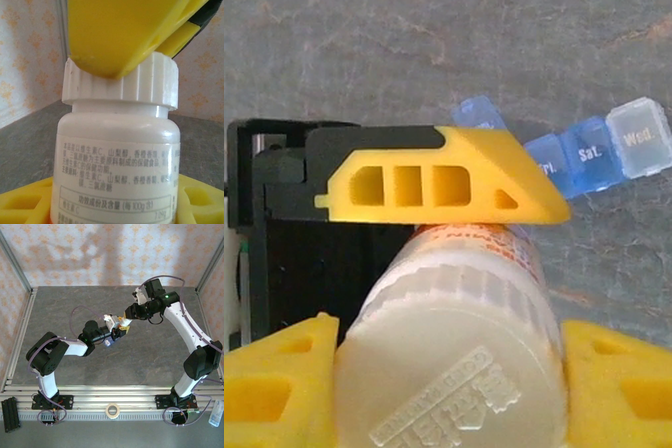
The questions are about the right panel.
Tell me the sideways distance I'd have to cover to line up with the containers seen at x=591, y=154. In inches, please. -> Something like 3.0 inches to the right.
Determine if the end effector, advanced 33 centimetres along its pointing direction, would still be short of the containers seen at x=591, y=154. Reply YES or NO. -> NO.
